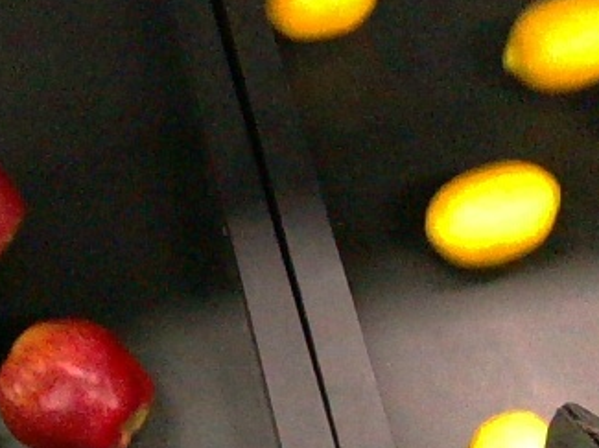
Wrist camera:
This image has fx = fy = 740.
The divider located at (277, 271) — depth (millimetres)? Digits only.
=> 402
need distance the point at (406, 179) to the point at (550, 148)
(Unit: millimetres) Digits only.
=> 100
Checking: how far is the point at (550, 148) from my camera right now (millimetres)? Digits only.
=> 528
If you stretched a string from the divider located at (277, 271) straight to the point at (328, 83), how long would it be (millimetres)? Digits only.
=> 208
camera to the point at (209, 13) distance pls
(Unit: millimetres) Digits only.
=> 519
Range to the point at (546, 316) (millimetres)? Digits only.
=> 461
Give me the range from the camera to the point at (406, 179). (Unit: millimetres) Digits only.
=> 512
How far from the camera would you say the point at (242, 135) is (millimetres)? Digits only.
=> 455
